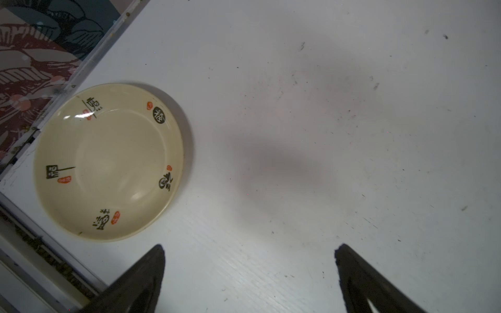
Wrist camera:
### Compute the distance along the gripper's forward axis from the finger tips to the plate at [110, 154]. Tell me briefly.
Around 4.4 in to go.

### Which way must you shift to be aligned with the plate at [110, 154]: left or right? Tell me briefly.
From what I can see, left.

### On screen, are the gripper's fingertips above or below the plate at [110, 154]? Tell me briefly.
The gripper's fingertips appear below the plate at [110, 154] in the camera image.

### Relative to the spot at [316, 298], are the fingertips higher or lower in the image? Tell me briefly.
In the image, the fingertips appear higher than the spot at [316, 298].

